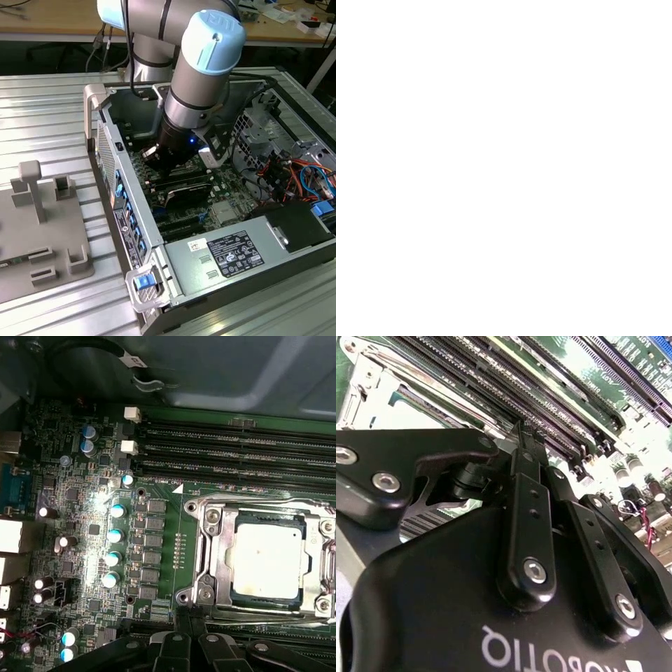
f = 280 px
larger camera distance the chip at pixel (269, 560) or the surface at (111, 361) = chip at pixel (269, 560)
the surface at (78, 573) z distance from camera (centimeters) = 17
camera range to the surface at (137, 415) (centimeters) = 16
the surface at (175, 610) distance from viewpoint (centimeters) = 16
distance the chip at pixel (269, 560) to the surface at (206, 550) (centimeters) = 4
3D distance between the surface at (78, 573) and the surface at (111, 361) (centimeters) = 12
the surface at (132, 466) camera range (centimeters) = 16
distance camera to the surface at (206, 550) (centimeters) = 17
